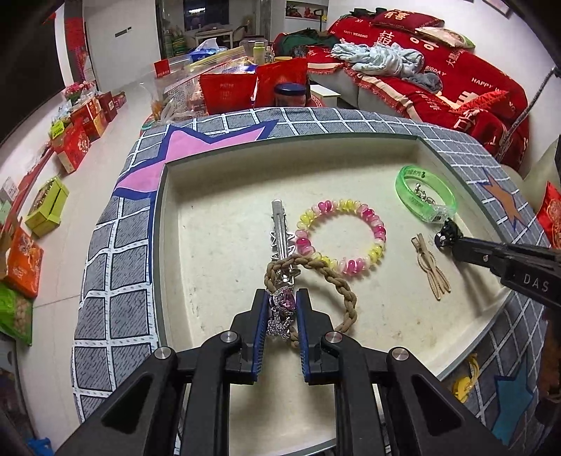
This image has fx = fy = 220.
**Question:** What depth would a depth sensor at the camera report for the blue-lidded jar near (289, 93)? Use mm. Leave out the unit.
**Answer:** 508

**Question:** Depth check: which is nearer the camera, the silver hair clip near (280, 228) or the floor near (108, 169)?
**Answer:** silver hair clip

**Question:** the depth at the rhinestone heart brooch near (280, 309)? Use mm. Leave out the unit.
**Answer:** 121

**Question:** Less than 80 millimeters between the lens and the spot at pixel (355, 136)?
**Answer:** no

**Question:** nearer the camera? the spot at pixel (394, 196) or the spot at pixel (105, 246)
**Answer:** spot at pixel (105, 246)

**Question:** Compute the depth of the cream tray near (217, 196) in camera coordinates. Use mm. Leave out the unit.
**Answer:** 180

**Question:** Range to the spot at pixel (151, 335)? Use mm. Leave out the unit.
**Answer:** 114

